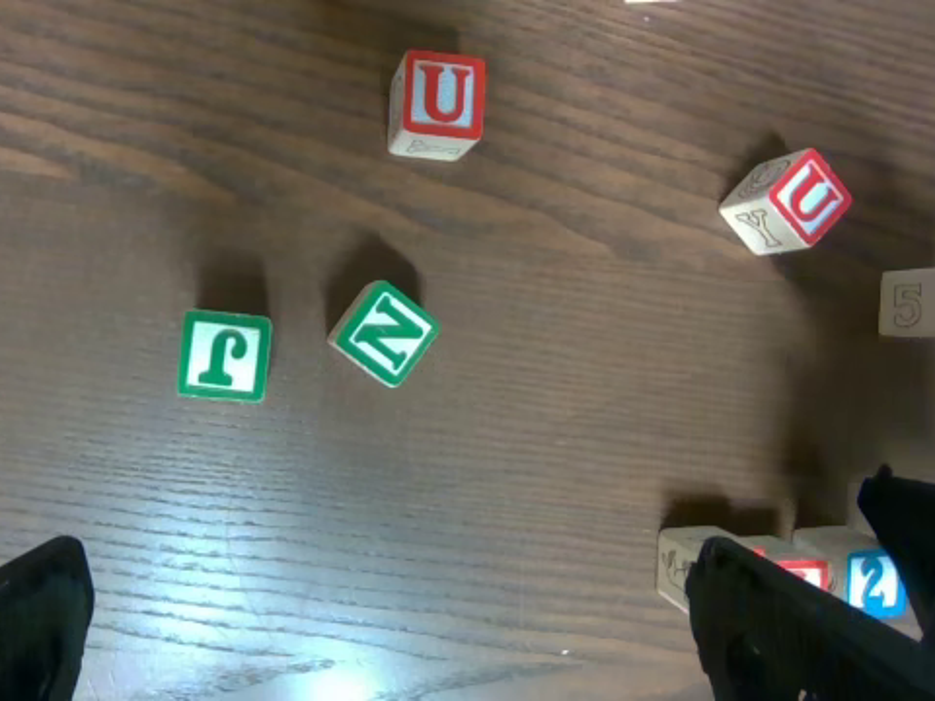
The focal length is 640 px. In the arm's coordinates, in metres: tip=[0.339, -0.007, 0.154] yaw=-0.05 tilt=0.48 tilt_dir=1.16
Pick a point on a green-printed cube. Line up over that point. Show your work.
Green-printed cube: pixel (386, 332)
Going straight down, the gripper lands at: (306, 430)
Gap right in the image ≈ 0.026 m
Gap up in the image ≈ 0.039 m
Image right, in the arm's axes = (cos(yaw), sin(yaw)) = (cos(-0.05), sin(-0.05)) = (0.999, -0.050)
Image up, in the arm's axes = (-sin(yaw), cos(yaw)) = (0.050, 0.999)
Move = gap right × image right + gap up × image up = 0.026 × (0.999, -0.050) + 0.039 × (0.050, 0.999) = (0.028, 0.038) m
New position = tip + move = (0.339, -0.007) + (0.028, 0.038) = (0.367, 0.031) m
Length of the move = √(0.028² + 0.038²) = 0.047 m
Lined up to begin with (within 0.02 m)? 0.047 ≥ 0.02, so no
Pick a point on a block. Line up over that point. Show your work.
Block: pixel (789, 201)
Going straight down, the gripper lands at: (306, 430)
Gap right in the image ≈ 0.190 m
Gap up in the image ≈ 0.096 m
Image right, in the arm's axes = (cos(yaw), sin(yaw)) = (cos(-0.05), sin(-0.05)) = (0.999, -0.050)
Image up, in the arm's axes = (-sin(yaw), cos(yaw)) = (0.050, 0.999)
Move = gap right × image right + gap up × image up = 0.190 × (0.999, -0.050) + 0.096 × (0.050, 0.999) = (0.195, 0.086) m
New position = tip + move = (0.339, -0.007) + (0.195, 0.086) = (0.534, 0.079) m
Length of the move = √(0.195² + 0.086²) = 0.213 m
Lined up to begin with (within 0.02 m)? 0.213 ≥ 0.02, so no
